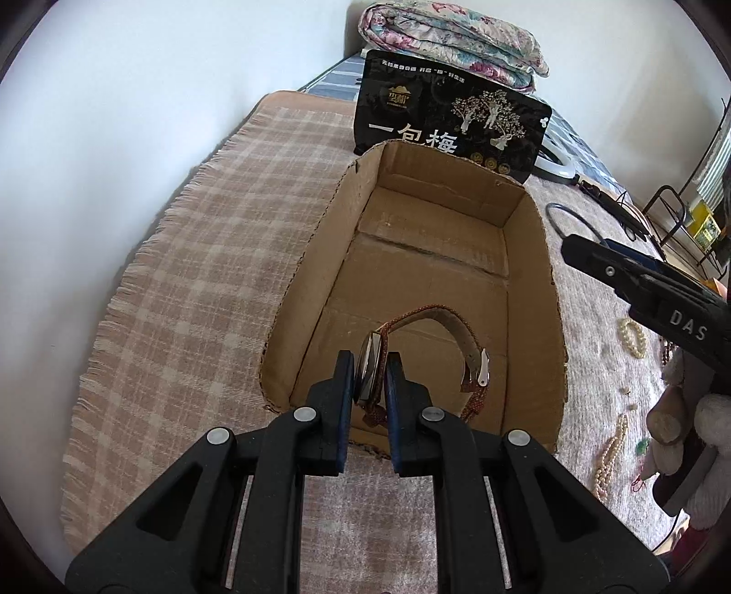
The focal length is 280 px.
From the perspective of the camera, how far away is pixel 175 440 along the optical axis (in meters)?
0.141

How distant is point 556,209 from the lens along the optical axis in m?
0.351

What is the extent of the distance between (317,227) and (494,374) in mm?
167

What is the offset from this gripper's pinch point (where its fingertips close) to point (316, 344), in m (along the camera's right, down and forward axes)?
(-0.035, 0.005, 0.061)

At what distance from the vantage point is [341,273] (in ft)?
0.746

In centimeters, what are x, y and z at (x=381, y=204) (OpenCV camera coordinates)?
(1.5, -8.4, 27.4)

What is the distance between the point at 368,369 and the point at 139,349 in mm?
192

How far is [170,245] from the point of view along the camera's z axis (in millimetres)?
219

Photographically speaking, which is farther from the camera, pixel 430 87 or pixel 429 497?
pixel 430 87

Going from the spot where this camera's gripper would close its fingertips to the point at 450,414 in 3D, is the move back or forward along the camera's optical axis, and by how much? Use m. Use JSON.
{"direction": "back", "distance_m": 0.054}

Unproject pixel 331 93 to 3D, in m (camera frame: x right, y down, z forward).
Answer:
(-0.077, -0.435, 0.518)

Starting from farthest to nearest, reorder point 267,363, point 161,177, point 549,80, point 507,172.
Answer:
point 549,80
point 507,172
point 161,177
point 267,363

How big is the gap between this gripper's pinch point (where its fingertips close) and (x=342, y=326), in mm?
75

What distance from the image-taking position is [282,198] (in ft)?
0.888

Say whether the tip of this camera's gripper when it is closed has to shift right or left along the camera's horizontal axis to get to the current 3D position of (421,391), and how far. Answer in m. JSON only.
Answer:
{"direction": "right", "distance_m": 0.019}

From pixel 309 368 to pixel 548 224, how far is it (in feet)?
1.153

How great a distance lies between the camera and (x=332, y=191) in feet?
0.937

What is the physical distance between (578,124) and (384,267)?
6.002 feet

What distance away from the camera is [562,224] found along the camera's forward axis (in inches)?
13.02

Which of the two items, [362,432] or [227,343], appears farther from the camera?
[227,343]

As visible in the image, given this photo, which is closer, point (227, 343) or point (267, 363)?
point (267, 363)

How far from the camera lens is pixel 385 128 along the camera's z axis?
0.296 metres

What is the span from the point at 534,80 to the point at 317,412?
1.250 meters

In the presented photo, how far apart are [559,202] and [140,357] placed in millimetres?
567

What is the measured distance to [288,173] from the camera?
29.6cm

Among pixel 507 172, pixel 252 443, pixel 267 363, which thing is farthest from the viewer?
pixel 507 172

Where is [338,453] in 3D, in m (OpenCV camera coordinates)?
(-0.007, 0.043, 0.064)
